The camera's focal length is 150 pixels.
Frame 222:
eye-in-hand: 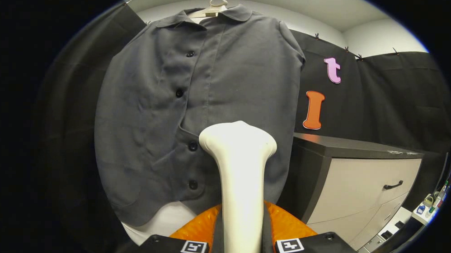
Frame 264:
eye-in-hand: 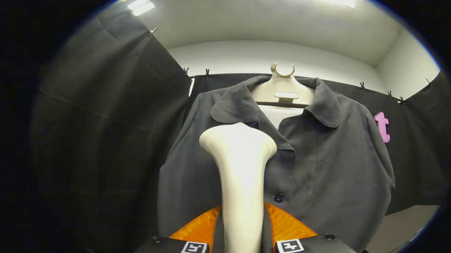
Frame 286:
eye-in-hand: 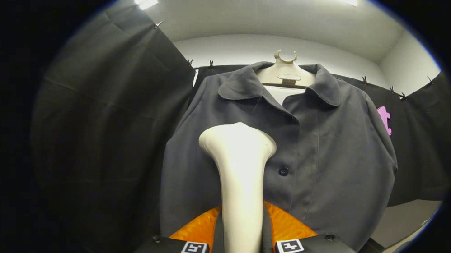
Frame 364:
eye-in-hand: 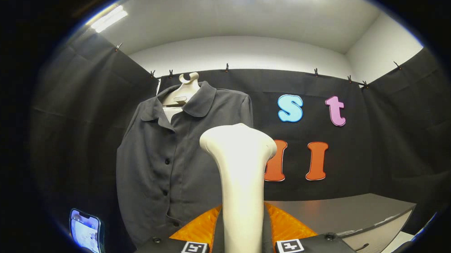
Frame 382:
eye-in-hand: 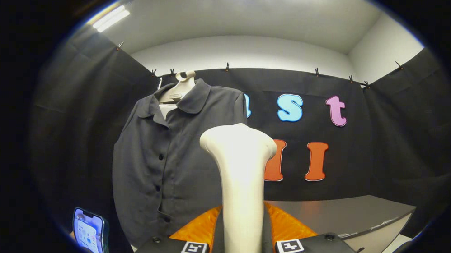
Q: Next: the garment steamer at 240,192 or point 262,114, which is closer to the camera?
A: the garment steamer at 240,192
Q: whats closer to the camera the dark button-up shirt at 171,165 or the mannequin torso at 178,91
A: the dark button-up shirt
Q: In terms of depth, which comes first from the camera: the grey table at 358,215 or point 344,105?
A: the grey table at 358,215
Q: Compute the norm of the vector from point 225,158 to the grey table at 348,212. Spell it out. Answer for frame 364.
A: fifty-two centimetres
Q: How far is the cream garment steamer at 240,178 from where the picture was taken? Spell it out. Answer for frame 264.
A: twelve centimetres
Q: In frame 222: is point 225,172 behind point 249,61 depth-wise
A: no
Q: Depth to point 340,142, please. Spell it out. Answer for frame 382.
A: eighty-nine centimetres
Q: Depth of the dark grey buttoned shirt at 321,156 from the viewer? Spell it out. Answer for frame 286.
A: twenty centimetres
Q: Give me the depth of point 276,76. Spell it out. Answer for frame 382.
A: one hundred eighteen centimetres
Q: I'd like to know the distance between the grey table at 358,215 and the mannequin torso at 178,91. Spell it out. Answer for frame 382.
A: seventy-eight centimetres
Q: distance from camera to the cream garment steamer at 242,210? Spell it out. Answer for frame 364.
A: ten centimetres
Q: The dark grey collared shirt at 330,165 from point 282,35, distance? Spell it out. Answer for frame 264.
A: two hundred seventy-two centimetres
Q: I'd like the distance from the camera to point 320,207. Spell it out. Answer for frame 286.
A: sixteen centimetres
